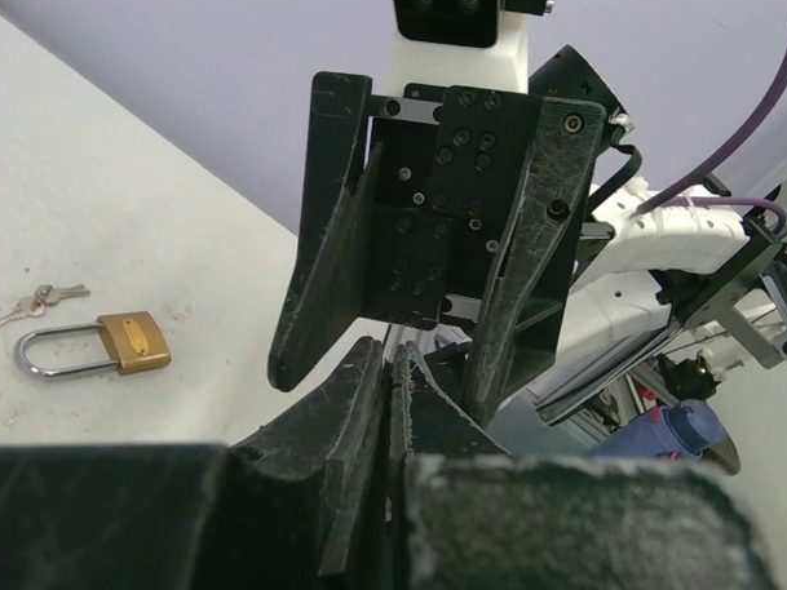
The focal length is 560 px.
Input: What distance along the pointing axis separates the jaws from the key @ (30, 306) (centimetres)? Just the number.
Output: 19.5
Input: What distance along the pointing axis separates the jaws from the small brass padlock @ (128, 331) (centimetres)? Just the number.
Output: 19.5
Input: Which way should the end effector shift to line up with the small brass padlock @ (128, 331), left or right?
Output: left
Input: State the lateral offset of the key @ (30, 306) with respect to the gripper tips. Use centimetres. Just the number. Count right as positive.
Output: -31.3
